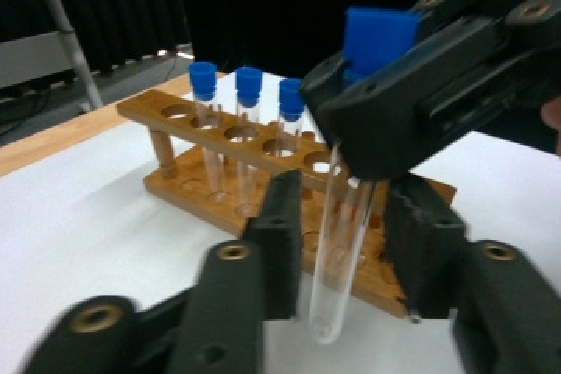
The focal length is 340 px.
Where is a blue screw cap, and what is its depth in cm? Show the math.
Position in the image: (201, 69)
Edges: (202, 61), (202, 97)
Size in pixels = 97 - 61 = 36 px
Actual size ~ 2.2 cm
Distance = focal length * actual size / size in pixels = 340 * 2.2 / 36 = 20.8 cm
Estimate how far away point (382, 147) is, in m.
0.078
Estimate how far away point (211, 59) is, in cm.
140.3
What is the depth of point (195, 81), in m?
0.202
